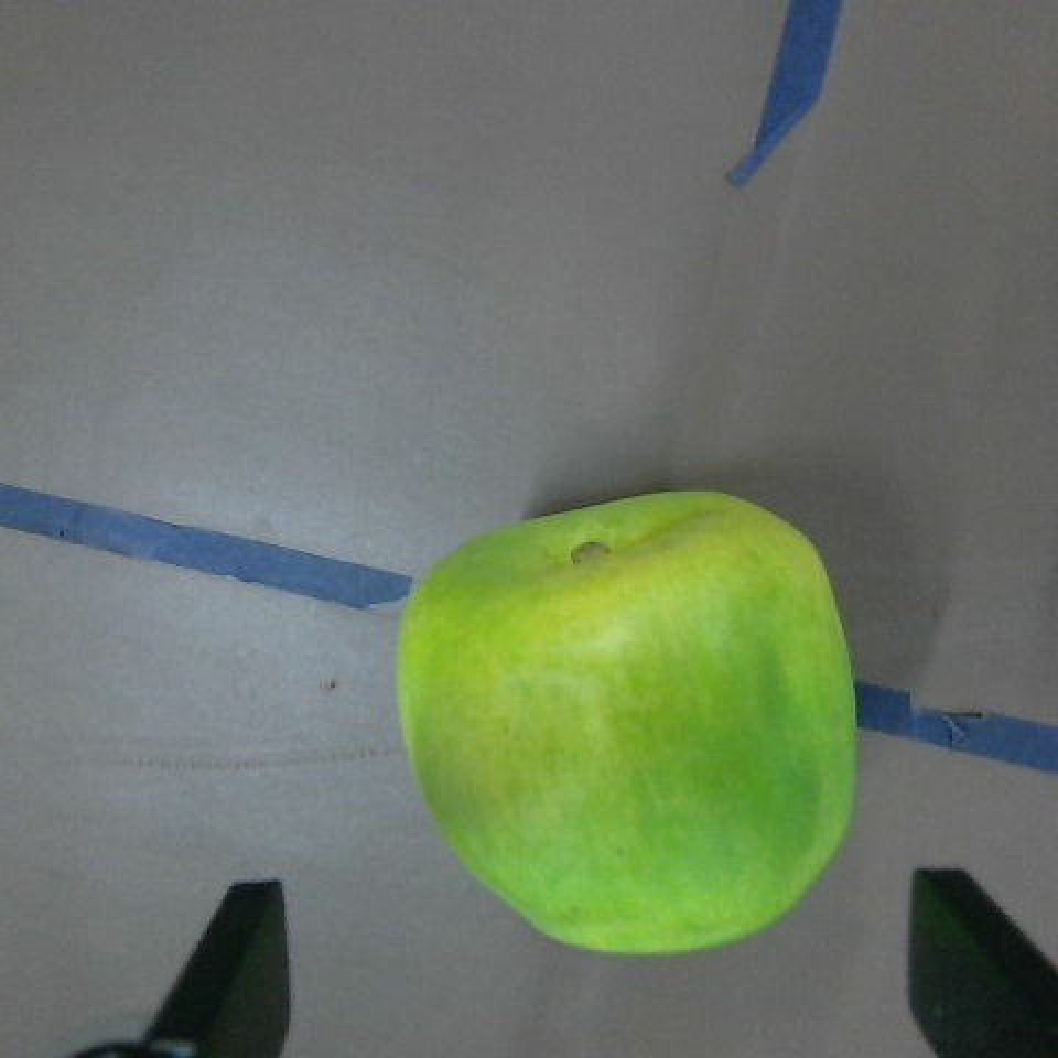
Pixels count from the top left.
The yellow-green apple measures 76 millimeters across.
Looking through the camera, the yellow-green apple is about 155 millimeters away.
